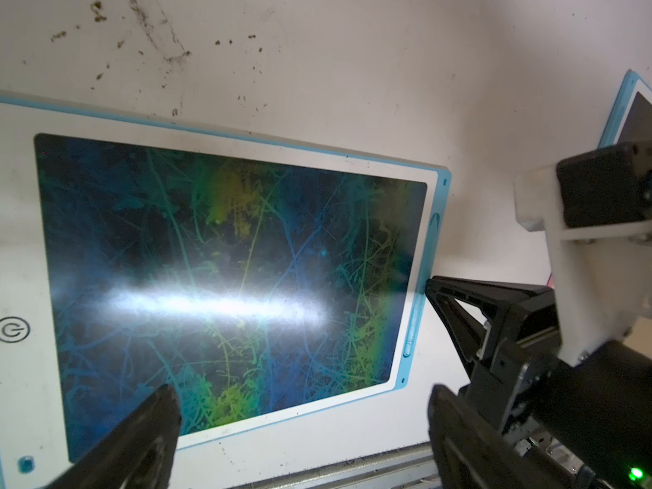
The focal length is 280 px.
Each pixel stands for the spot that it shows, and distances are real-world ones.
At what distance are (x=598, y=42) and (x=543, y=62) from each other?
0.08m

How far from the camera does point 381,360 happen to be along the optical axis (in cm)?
24.8

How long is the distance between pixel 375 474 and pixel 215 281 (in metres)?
0.27

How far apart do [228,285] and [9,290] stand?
99 mm

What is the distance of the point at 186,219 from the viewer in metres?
0.14

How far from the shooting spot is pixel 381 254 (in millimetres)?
217

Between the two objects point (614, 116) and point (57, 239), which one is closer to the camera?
point (57, 239)

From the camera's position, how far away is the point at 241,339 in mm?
178

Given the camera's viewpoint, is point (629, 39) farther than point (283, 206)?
Yes

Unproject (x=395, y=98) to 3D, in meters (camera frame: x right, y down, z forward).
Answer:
(0.046, -0.093, 0.192)

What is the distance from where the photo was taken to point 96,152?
0.12 m

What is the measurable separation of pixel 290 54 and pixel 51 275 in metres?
0.16

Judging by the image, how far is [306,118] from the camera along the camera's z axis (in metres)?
0.17

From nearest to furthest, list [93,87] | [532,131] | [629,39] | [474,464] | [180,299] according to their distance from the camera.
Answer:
1. [474,464]
2. [93,87]
3. [180,299]
4. [532,131]
5. [629,39]

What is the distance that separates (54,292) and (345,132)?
17.9 cm

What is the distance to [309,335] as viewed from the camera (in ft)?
0.67

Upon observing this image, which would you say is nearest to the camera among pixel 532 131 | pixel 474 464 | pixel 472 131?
pixel 474 464

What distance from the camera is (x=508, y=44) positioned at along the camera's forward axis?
22.8cm

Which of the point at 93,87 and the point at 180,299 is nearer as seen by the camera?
the point at 93,87

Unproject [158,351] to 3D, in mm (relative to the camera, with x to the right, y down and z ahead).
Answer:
(-98, 58, 154)

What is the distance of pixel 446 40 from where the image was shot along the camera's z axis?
7.86 inches

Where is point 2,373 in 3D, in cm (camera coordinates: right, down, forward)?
(-15.7, 5.9, 12.2)

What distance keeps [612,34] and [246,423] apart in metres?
0.46
